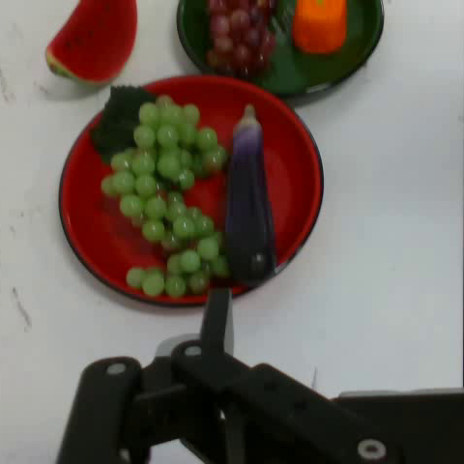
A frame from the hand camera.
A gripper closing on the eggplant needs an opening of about four centimetres.
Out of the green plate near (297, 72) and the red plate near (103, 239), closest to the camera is the red plate.
